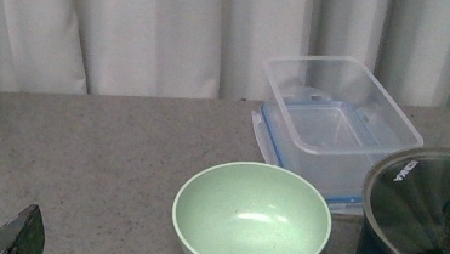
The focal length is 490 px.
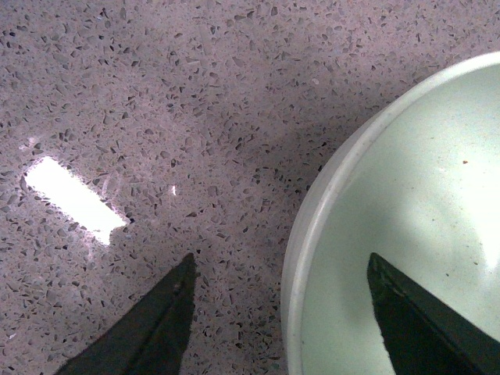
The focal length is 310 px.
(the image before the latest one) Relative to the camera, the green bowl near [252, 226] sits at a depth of 18.6 inches.
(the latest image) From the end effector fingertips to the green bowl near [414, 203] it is 2.8 inches.
